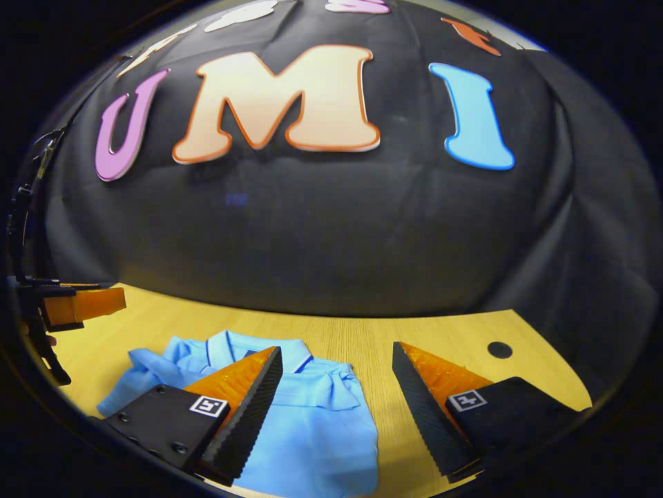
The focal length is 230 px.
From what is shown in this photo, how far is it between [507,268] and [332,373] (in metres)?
0.447

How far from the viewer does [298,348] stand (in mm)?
296

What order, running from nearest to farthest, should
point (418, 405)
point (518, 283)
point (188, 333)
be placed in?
point (418, 405) → point (188, 333) → point (518, 283)

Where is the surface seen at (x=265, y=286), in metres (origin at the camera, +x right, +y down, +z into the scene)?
(-0.121, 0.077, 0.387)

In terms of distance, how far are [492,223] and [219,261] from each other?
524 millimetres

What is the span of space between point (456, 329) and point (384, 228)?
0.847 ft

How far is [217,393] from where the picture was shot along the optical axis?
0.070 metres

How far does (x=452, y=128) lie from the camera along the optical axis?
0.291m

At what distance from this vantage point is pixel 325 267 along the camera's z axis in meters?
0.371

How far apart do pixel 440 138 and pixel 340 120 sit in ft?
0.555

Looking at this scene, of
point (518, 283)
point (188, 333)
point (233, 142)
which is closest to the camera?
point (233, 142)

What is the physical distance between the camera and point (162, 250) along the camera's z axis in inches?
14.03

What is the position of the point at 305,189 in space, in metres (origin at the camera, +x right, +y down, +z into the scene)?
(-0.039, -0.101, 0.323)

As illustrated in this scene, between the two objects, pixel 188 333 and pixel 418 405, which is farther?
pixel 188 333

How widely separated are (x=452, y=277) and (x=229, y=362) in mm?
426

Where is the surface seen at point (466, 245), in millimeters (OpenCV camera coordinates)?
(253, -8, 362)

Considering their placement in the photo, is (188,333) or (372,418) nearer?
(372,418)

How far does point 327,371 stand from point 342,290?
17.3 cm

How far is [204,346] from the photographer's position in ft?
0.936

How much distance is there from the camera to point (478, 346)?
0.946 ft

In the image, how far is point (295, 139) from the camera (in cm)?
29.4

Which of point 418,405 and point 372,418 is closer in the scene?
point 418,405

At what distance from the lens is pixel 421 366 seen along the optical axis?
9.7cm
